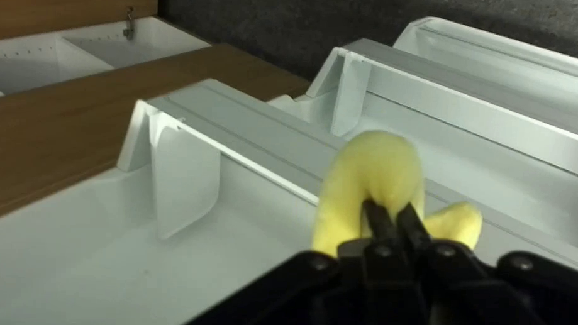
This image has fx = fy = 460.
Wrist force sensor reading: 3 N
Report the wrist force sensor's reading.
The wrist force sensor reads 3 N.
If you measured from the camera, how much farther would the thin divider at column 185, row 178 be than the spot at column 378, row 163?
approx. 29.4 cm
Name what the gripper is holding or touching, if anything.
a soft-looking yellow object
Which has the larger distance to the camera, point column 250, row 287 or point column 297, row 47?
point column 297, row 47
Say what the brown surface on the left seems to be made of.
It seems to be made of wood or a wood-look laminate.
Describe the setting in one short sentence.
The gripper is above open white drawers or bins, with a brown wood-look surface beside them.
